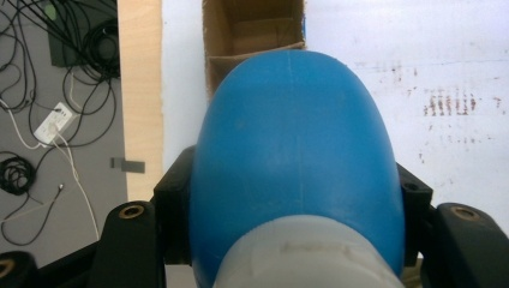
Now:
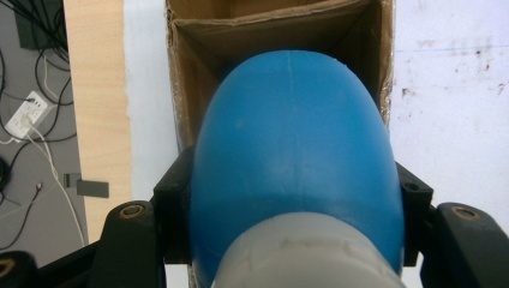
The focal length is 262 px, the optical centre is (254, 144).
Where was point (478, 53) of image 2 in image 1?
[393, 70]
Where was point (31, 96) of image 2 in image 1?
[58, 107]
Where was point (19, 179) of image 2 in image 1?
[43, 180]
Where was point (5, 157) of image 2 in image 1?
[31, 161]
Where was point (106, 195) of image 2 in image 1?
[143, 171]
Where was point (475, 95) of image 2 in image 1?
[394, 97]
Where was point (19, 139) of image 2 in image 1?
[46, 144]
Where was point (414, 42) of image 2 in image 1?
[353, 63]
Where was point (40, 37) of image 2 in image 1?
[69, 56]
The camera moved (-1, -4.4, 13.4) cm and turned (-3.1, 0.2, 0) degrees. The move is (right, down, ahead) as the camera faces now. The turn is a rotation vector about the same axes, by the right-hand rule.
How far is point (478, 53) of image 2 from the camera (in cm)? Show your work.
Match in image 1: (393, 70)
Lens distortion: small
Without the rotation = (393, 70) rotated by (3.1, -0.2, 0) degrees = (394, 55)
Disparity in x = 394 - 478 = -84 px
Pixels from centre = 394 - 254 = 140 px
Depth = (focal length * move right - pixels from centre * move ahead) / disparity = (262 * (-1) - 140 * 13.4) / (-84) = (-262 - 1876) / (-84) = -2138 / (-84) = 25.5 cm
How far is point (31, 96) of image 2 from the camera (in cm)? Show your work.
Match in image 1: (58, 107)
Lens distortion: small
Without the rotation = (58, 107) rotated by (3.1, -0.2, 0) degrees = (55, 92)
Disparity in x = 55 - 31 = 24 px
Pixels from centre = 55 - 254 = -199 px
Depth = (focal length * move right - pixels from centre * move ahead) / disparity = (262 * (-1) - (-199) * 13.4) / 24 = (-262 - (-2666.6)) / 24 = 2404.6 / 24 = 100.2 cm
